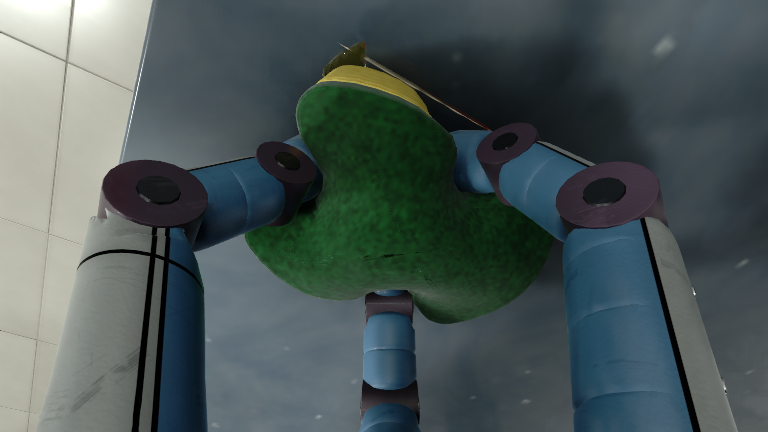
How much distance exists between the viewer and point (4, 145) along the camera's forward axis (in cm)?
110.1

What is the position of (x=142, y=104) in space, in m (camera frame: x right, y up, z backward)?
(-0.075, 0.035, -0.125)

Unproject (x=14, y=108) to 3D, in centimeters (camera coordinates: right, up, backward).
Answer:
(-95.5, 27.8, -104.2)

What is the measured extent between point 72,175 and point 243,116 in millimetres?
1339

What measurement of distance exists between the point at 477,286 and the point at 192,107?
0.105 m

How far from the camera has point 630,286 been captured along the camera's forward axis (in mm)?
60

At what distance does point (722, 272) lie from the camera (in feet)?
0.572

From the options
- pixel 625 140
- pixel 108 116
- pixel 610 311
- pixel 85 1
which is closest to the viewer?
pixel 610 311

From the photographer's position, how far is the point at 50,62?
0.978 meters

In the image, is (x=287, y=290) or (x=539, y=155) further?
(x=287, y=290)

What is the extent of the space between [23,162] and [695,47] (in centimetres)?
150.2

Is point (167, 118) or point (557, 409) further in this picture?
point (557, 409)

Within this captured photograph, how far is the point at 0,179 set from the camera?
3.811ft

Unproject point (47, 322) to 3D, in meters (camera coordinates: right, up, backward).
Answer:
(-1.272, -0.403, -1.524)

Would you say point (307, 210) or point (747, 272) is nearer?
point (307, 210)

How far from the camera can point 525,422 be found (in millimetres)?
246

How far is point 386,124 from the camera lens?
0.097 m

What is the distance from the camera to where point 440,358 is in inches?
8.10

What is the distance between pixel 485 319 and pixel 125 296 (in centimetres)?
16.0

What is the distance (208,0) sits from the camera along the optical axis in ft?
0.358

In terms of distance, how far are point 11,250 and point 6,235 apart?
65 mm

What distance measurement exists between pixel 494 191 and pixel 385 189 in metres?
0.032

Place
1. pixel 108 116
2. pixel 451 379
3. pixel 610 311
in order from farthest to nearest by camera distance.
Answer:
1. pixel 108 116
2. pixel 451 379
3. pixel 610 311
